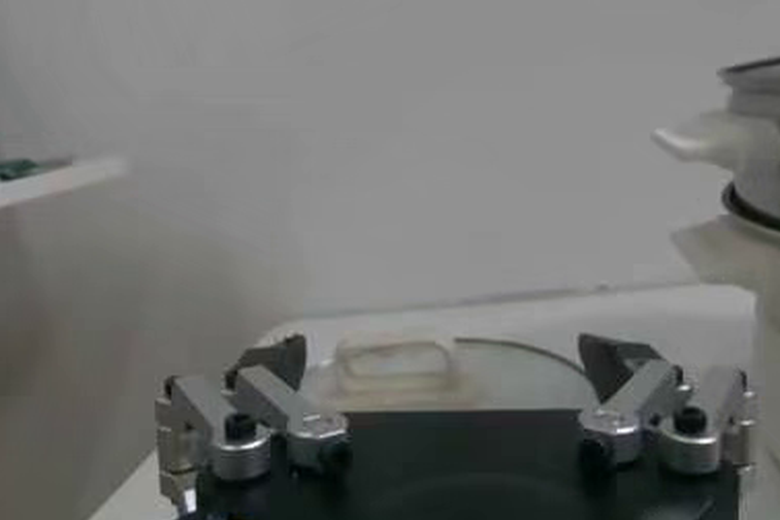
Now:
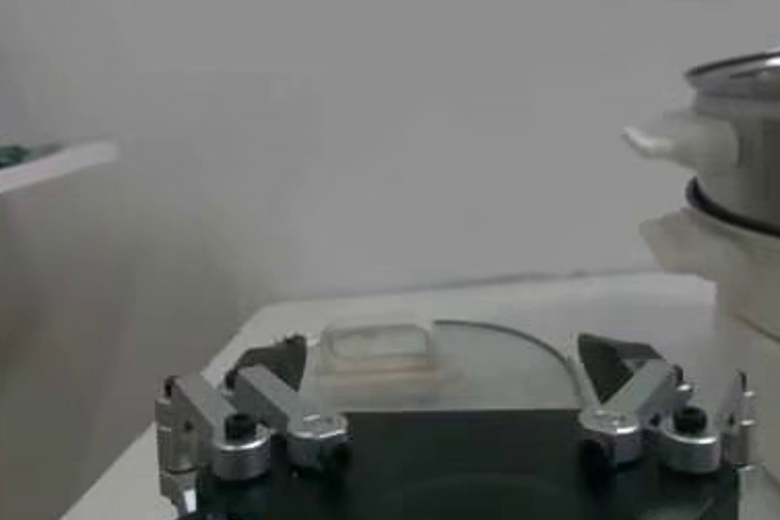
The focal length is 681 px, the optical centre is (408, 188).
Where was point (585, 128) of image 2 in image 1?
[605, 137]
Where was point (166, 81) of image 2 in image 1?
[176, 93]
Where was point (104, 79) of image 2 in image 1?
[114, 92]
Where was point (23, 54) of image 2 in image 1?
[33, 68]
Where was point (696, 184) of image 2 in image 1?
[733, 189]
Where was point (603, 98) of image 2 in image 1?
[624, 105]
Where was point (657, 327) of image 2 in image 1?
[690, 342]
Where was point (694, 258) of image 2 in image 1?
[732, 267]
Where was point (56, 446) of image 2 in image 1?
[64, 468]
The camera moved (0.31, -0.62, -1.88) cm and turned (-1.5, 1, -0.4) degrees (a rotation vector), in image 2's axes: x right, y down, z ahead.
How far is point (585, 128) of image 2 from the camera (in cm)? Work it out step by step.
In image 1: (605, 137)
Lens distortion: small
Without the rotation = (605, 137) rotated by (1.5, -1, 0.4) degrees = (593, 121)
Disparity in x = 593 - 585 = 8 px, too small to triangulate
Depth by eye ≈ 68.5 cm
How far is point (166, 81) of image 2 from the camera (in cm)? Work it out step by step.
In image 1: (176, 93)
Lens distortion: small
Without the rotation = (176, 93) rotated by (1.5, -1, 0.4) degrees = (162, 72)
Disparity in y = 72 - 81 = -9 px, too small to triangulate
Depth by eye ≈ 74.1 cm
